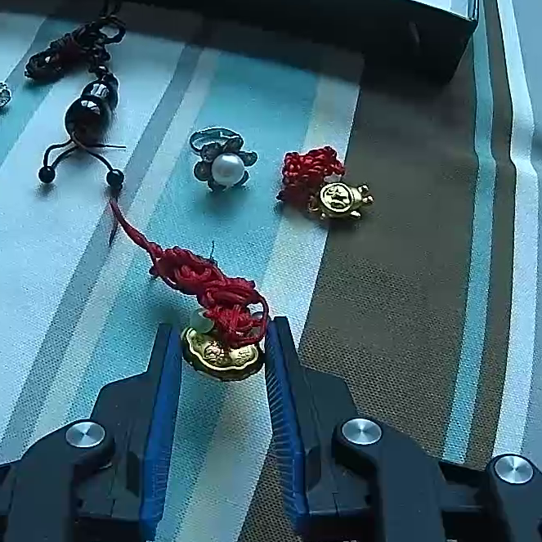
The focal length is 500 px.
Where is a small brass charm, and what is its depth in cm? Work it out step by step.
Position in the image: (338, 199)
Edges: (309, 199), (373, 199)
Apparent span = 373 - 309 = 64 px
Actual span ≈ 2.2 cm
Depth = focal length * actual span / apparent span = 500 * 2.2 / 64 = 17.2 cm
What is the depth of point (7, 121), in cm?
19.2
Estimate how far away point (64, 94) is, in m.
0.198
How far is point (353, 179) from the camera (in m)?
0.172
